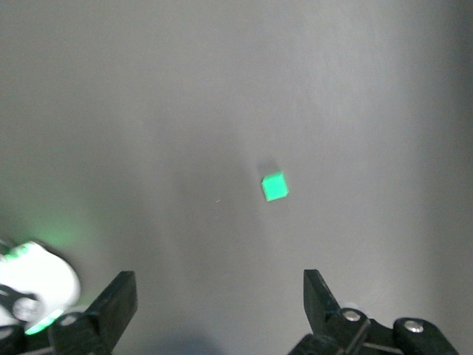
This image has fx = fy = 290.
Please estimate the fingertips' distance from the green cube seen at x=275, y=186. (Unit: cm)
The fingertips are 34.0 cm from the green cube seen at x=275, y=186.
